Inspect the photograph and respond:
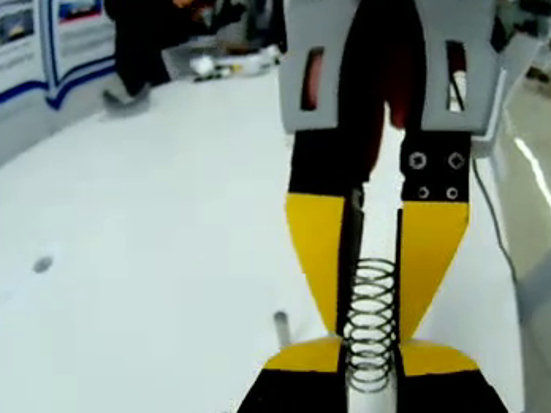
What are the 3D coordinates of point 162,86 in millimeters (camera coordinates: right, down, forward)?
(-488, -472, 1274)

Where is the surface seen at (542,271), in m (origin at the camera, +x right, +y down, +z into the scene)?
(0.285, 0.080, 0.278)

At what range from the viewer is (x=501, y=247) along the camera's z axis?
1.191 ft

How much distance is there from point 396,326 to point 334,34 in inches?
4.06

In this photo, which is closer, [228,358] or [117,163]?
[228,358]

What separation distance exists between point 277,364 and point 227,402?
0.213 meters

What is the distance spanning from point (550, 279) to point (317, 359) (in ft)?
1.088

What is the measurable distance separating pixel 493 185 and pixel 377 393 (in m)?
0.427

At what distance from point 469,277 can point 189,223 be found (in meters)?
0.375

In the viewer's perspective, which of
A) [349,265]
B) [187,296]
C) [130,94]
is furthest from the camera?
[130,94]

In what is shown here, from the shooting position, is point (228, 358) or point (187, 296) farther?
point (187, 296)

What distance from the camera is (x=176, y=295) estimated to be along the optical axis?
1.193 ft

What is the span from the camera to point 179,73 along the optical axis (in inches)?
54.22

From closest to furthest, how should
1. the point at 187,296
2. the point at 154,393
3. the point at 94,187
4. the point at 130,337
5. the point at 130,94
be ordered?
the point at 154,393 → the point at 130,337 → the point at 187,296 → the point at 94,187 → the point at 130,94

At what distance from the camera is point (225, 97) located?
102.6 centimetres

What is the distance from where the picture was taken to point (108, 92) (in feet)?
3.083

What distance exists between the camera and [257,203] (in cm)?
50.8

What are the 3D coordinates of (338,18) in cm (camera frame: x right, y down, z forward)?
(2.0, -6.9, 10.7)

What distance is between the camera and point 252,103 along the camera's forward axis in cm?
94.8

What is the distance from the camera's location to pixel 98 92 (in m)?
2.114

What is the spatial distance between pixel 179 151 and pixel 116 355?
0.477m

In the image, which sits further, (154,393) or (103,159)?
(103,159)

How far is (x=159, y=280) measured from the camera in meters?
0.382
